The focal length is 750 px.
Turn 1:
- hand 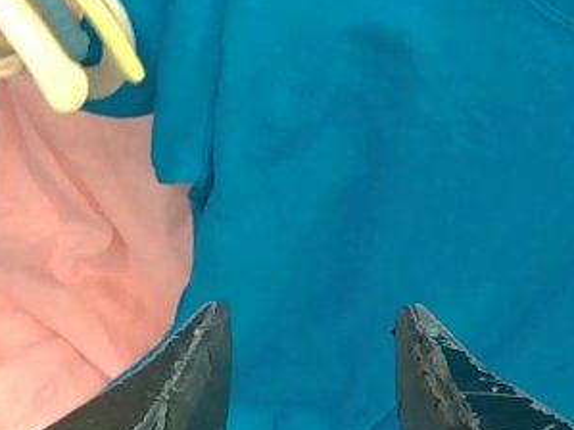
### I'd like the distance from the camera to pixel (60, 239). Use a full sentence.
The distance from the camera to pixel (60, 239) is 69.8 cm.

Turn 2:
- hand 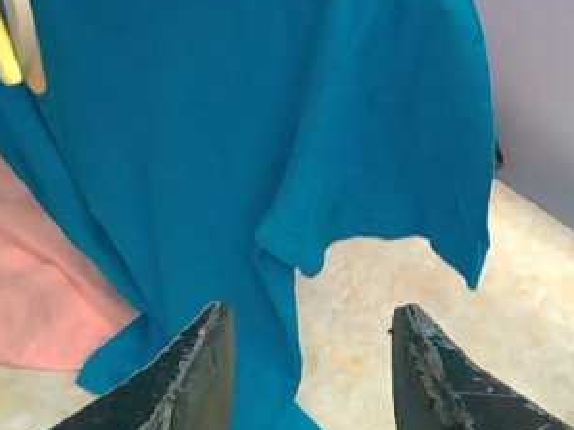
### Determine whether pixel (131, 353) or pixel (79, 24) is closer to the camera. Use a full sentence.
In this photo, of pixel (131, 353) and pixel (79, 24), the one closer to the camera is pixel (79, 24).

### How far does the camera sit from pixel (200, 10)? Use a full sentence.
In camera coordinates, pixel (200, 10) has a depth of 45.3 cm.

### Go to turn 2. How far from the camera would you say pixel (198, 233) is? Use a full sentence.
The scene depth at pixel (198, 233) is 54.1 cm.

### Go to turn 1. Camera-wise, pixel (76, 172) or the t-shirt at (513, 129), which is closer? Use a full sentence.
Of pixel (76, 172) and the t-shirt at (513, 129), the one in front from the camera's view is the t-shirt at (513, 129).

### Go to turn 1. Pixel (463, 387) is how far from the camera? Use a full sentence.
In camera coordinates, pixel (463, 387) has a depth of 9.9 cm.

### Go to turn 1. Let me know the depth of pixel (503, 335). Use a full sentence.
The depth of pixel (503, 335) is 44.7 cm.

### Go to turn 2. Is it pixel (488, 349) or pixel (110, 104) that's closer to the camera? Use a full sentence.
Looking at pixel (488, 349) and pixel (110, 104), the camera sits closer to pixel (110, 104).

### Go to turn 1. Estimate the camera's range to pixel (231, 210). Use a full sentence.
Along the camera's viewing axis, pixel (231, 210) is 43.4 cm out.

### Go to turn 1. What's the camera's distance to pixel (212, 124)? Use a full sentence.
The distance between the lens and pixel (212, 124) is 40.9 cm.

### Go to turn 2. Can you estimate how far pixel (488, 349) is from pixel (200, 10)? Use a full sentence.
The actual distance between pixel (200, 10) and pixel (488, 349) is close to 50.1 cm.

